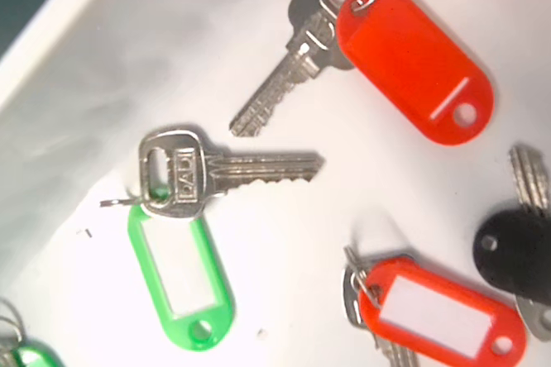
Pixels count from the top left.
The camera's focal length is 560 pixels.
**Question:** Could you figure out which of the green-tagged key seen at (174,250) and the red tag seen at (395,43) is farther away?
**Answer:** The green-tagged key.

**Question:** Compared to 1.2 centimetres, is the red-tagged key seen at (433,315) wider? (yes/no)
**Answer:** Yes.

**Question:** Set the gripper width for the green-tagged key seen at (174,250): how wide is it (centimetres)?
**Answer:** Approx. 2.4 centimetres.

**Question:** Say the depth of the red-tagged key seen at (433,315). Measure in centimetres.
**Answer:** Approx. 15.9 centimetres.

**Question:** So how far is the red-tagged key seen at (433,315) from the green-tagged key seen at (174,250) (centimetres)?
**Answer:** Approx. 7.8 centimetres.

